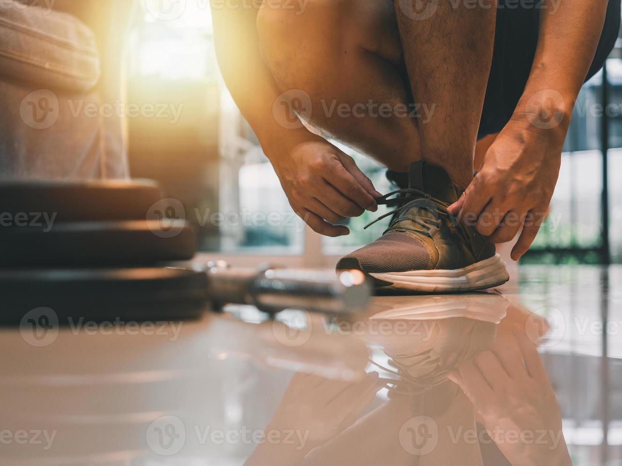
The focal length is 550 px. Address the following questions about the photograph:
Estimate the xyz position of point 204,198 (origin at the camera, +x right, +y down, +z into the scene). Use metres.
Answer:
(-0.70, -0.23, 3.62)

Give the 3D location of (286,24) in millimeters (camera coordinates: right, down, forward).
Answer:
(-47, -408, 1066)

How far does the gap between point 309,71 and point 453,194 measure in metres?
0.39

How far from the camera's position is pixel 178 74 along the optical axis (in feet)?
12.1

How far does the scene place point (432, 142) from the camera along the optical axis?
0.96 m

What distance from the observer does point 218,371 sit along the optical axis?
417 millimetres

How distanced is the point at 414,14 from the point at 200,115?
2841 mm

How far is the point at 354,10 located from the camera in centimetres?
108

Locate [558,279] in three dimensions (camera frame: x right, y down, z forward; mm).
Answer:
(914, 173, 1991)

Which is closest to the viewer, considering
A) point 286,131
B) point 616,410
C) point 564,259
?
point 616,410

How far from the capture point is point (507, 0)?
107 cm

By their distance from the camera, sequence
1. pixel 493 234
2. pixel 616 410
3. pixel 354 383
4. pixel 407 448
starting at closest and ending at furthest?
pixel 407 448, pixel 616 410, pixel 354 383, pixel 493 234

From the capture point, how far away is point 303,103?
117 centimetres

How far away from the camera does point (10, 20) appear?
1.24m

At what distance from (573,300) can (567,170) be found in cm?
393

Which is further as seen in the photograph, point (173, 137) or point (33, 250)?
point (173, 137)

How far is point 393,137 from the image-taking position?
1.20 meters

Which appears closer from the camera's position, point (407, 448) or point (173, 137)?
point (407, 448)

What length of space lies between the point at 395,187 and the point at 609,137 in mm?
3993

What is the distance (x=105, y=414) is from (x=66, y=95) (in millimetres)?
1408

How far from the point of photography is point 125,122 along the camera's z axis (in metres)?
2.19

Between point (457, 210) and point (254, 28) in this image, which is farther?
point (254, 28)

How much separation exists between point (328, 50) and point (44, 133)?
2.61 feet
